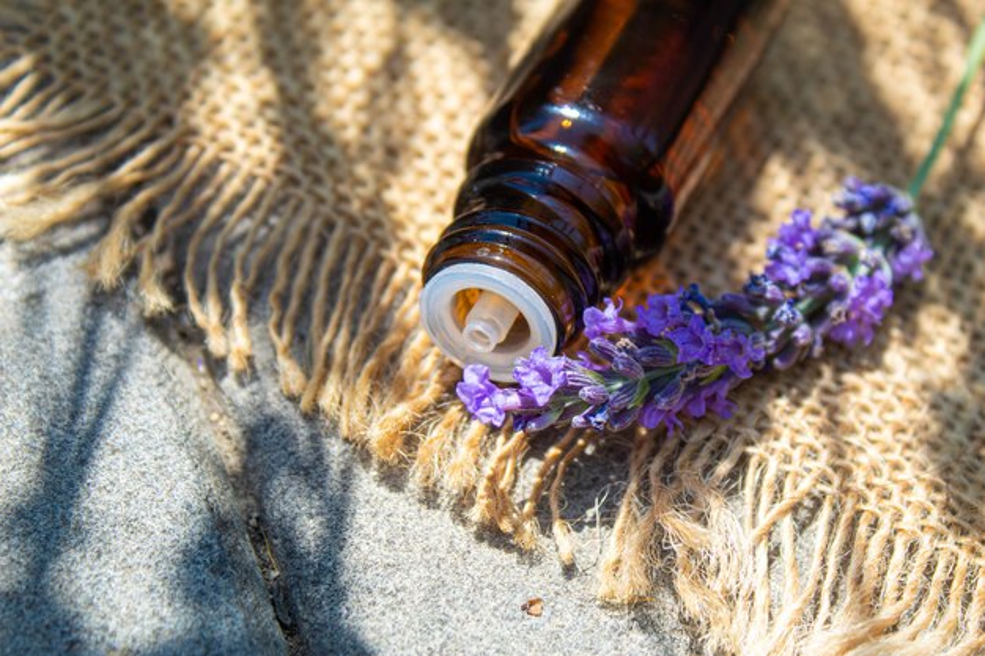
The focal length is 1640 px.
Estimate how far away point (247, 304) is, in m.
0.190
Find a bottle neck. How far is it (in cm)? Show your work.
Pixel: (542, 233)
Edges: (455, 205), (630, 261)
Size in pixels = √((630 − 455)² + (261 − 205)²) = 184 px
Physical size ≈ 2.0 cm
Distance from the camera = focal length × physical size ÷ size in pixels = 1640 × 2.0 ÷ 184 = 17.8 cm
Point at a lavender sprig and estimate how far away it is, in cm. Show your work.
Pixel: (721, 329)
Edges: (490, 423), (924, 235)
Size in pixels = √((924 − 490)² + (423 − 235)²) = 473 px
Physical size ≈ 5.2 cm
Distance from the camera = focal length × physical size ÷ size in pixels = 1640 × 5.2 ÷ 473 = 18.0 cm
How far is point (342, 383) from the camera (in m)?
0.184
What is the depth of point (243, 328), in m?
0.186
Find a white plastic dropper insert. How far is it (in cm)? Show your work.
Pixel: (486, 318)
Edges: (420, 293), (556, 343)
Size in pixels = √((556 − 420)² + (343 − 293)²) = 145 px
Physical size ≈ 1.5 cm
Distance from the camera = focal length × physical size ÷ size in pixels = 1640 × 1.5 ÷ 145 = 17.0 cm
